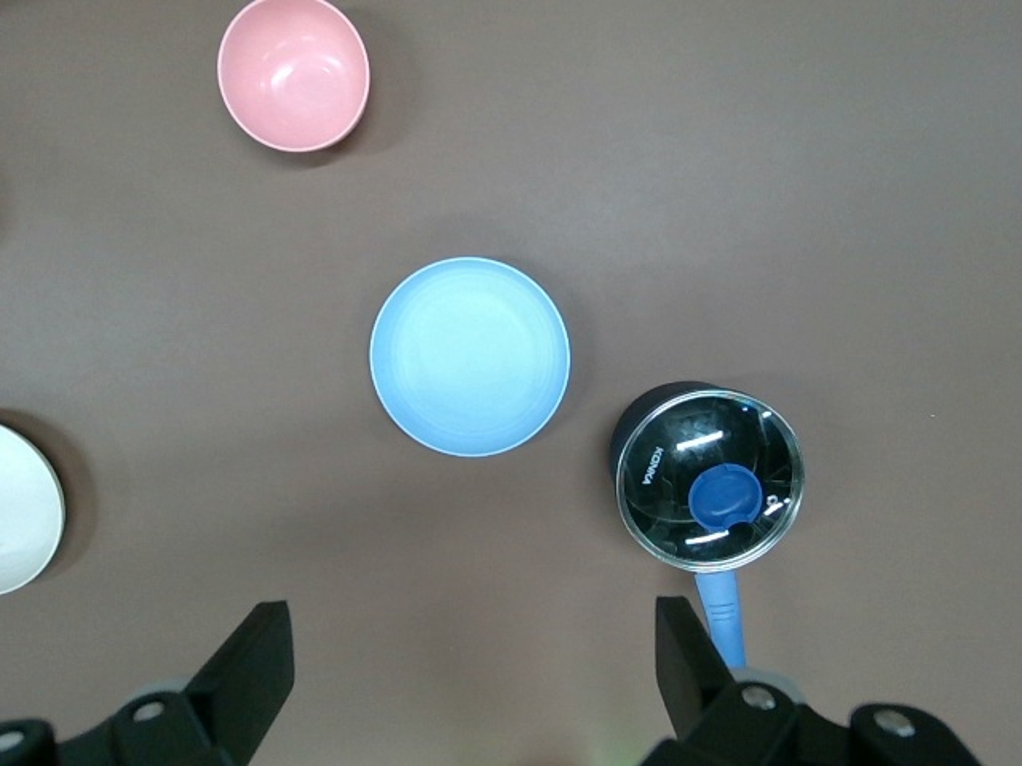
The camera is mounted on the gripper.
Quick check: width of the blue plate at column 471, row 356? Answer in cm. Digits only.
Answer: 20.3
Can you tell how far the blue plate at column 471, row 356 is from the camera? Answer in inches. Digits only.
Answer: 25.4
